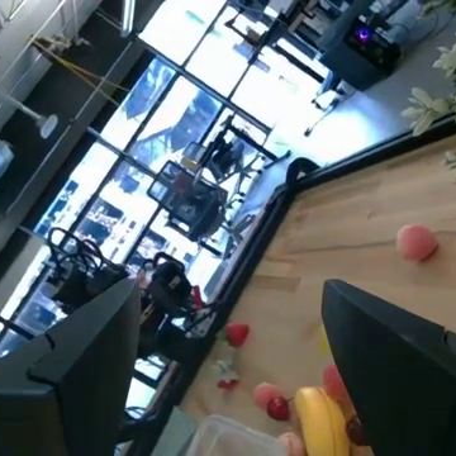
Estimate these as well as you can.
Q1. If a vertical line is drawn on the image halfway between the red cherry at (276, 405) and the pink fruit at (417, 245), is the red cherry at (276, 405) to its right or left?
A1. left

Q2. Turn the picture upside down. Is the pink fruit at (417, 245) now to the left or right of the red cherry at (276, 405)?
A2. left

